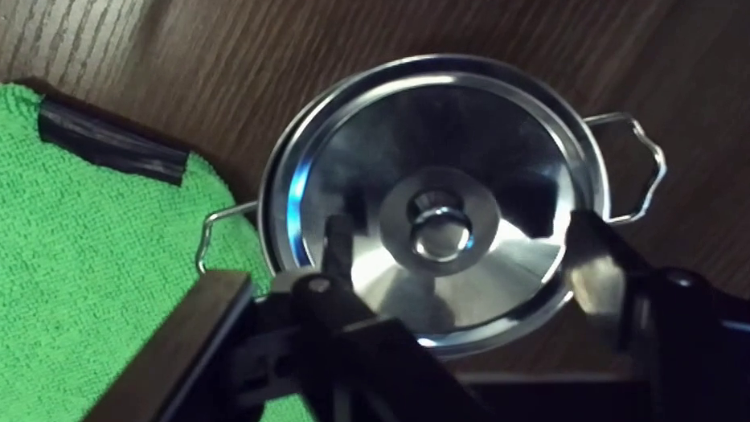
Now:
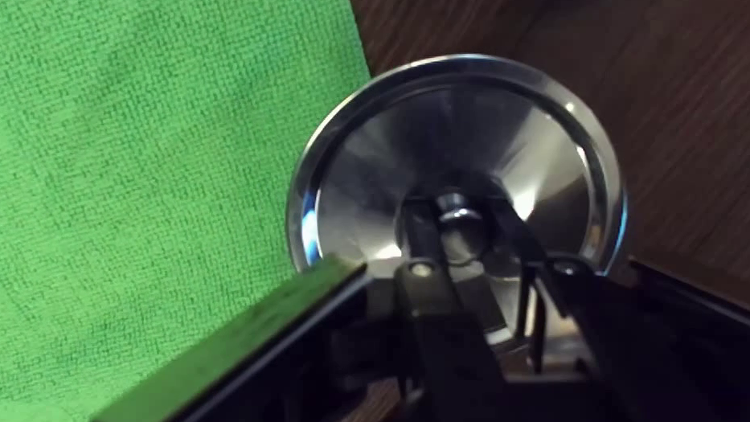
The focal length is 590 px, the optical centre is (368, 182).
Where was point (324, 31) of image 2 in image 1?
hidden
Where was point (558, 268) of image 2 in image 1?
on the gripper
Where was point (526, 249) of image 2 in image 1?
on the gripper
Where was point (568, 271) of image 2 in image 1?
on the gripper
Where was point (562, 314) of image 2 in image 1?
on the gripper
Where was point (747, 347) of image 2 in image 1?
on the gripper
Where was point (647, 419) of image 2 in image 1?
on the gripper
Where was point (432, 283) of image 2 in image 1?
on the gripper
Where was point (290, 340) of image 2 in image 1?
on the gripper
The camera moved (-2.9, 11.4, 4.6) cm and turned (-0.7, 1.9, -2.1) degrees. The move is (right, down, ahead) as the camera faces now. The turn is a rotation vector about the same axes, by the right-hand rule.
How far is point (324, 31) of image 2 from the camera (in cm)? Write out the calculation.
In image 1: hidden, so can't triangulate
Depth by eye ≈ 18.6 cm
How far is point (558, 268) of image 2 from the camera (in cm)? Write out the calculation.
In image 1: it moves with the camera, so can't triangulate
Depth by eye ≈ 12.8 cm
